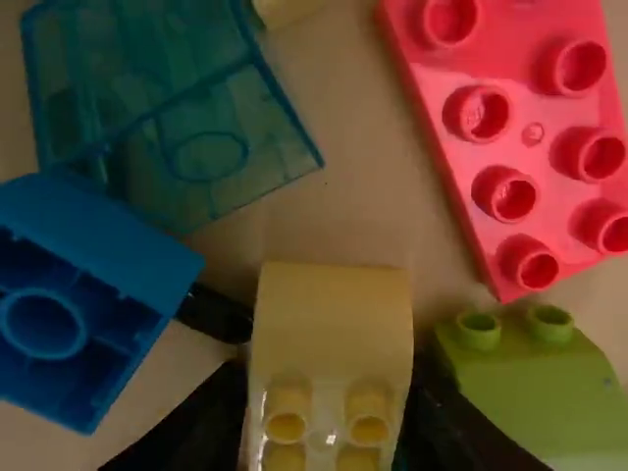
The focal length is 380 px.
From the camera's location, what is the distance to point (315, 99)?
0.244 ft

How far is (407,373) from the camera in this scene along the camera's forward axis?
71 mm

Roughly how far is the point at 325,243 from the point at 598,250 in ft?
0.179

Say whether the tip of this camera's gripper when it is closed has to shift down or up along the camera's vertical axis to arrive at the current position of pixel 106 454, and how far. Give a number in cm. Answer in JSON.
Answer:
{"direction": "down", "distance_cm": 2.7}

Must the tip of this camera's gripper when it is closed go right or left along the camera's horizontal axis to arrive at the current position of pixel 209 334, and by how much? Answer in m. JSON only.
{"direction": "left", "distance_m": 0.025}

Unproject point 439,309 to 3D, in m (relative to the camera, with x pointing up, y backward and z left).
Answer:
(-0.017, -0.092, -0.028)

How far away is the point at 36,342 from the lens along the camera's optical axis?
0.063 m

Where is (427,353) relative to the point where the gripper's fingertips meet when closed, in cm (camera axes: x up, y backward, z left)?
(0.6, 0.0, -2.6)

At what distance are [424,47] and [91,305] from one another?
0.228 feet

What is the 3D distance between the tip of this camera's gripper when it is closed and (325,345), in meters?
0.029

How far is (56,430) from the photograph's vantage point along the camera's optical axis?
105 millimetres

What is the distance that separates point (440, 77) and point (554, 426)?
0.070m

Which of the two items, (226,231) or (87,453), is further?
(87,453)

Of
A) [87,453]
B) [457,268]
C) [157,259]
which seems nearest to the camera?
[157,259]

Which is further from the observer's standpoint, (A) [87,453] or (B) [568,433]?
(A) [87,453]

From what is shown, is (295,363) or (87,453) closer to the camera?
(295,363)

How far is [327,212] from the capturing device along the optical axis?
3.26 inches

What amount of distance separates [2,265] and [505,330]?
0.099 metres

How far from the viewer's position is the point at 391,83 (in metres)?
0.073

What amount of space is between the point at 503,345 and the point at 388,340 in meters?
0.031

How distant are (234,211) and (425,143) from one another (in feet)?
0.139

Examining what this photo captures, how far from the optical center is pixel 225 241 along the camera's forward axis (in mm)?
85

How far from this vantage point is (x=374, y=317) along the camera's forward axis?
72mm

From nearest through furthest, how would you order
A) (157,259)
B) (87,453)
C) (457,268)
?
(157,259)
(457,268)
(87,453)

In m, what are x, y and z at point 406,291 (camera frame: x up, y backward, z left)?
(-0.011, -0.077, -0.017)

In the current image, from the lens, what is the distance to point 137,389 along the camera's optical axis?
0.100m

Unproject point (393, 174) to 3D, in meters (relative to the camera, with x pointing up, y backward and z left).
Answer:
(0.014, -0.080, -0.015)
